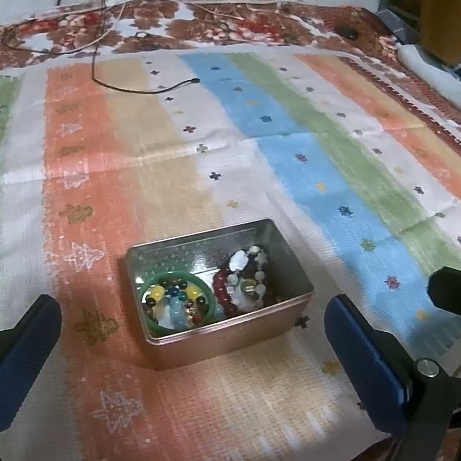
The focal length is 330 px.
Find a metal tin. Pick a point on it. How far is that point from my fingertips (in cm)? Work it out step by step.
Where the fingertips would meet: pixel (191, 293), depth ≈ 13.1 cm
Metal tin: pixel (200, 254), depth ≈ 31.3 cm
Forward = object depth − fingertip depth = 31.3 − 13.1 = 18.2 cm
Right of the fingertips ≈ 0.8 cm
Down from the fingertips ≈ 1.0 cm
Distance = √(forward² + right² + down²) = √(18.2² + 0.8² + 1.0²) = 18.2 cm
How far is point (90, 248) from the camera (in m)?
0.34
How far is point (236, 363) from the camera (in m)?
0.27
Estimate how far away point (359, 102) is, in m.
0.67
